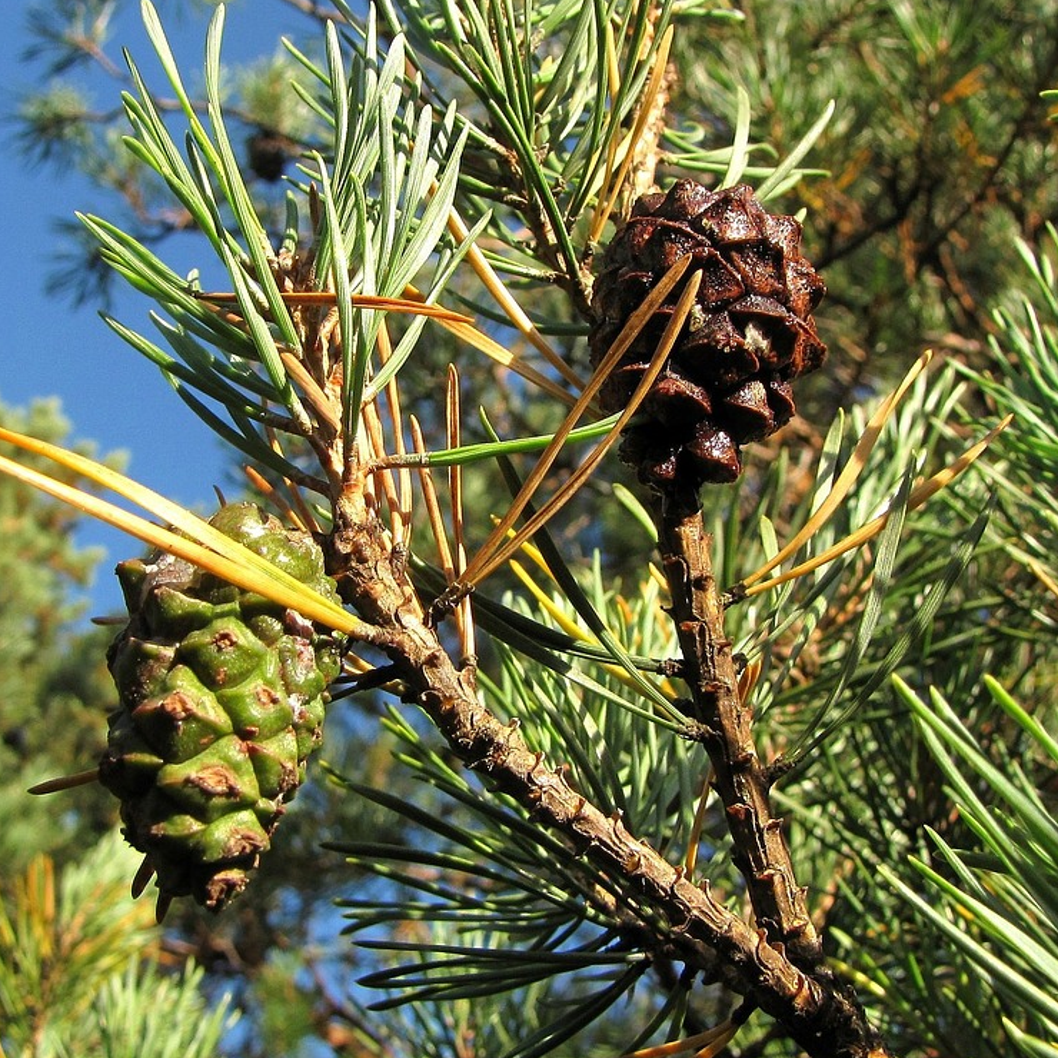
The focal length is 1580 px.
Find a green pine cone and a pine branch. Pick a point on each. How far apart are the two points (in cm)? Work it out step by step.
Green pine cone: at (215, 708), depth ≈ 15.4 cm
Pine branch: at (731, 731), depth ≈ 17.8 cm
Gap across the image ≈ 5.4 cm
Depth gap = 17.8 - 15.4 = 2.4 cm
Total distance = √(gap across the image² + depth gap²) = √(5.4² + 2.4²) = 5.9 cm
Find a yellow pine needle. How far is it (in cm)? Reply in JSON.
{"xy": [142, 529], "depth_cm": 14.5}
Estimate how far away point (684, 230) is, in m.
0.18
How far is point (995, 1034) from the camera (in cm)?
24.0
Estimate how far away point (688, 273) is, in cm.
17.6
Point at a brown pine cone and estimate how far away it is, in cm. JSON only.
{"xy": [718, 333], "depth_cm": 17.5}
